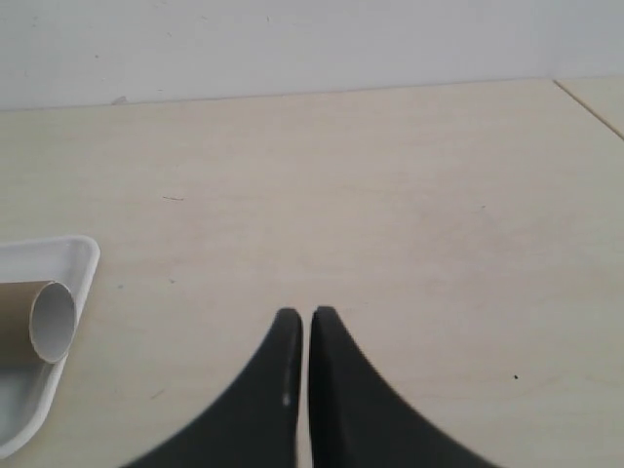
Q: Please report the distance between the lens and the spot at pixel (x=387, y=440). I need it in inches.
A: That's 2.6 inches.
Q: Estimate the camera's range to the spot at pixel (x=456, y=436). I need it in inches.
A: Maybe 10.4 inches.
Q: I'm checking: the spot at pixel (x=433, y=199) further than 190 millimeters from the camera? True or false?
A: True.
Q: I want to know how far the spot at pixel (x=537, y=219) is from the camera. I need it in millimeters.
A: Approximately 418 millimeters.
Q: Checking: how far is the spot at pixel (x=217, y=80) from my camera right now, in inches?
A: I'd estimate 26.0 inches.
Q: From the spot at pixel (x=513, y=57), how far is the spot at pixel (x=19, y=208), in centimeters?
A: Close to 61.9 centimeters.
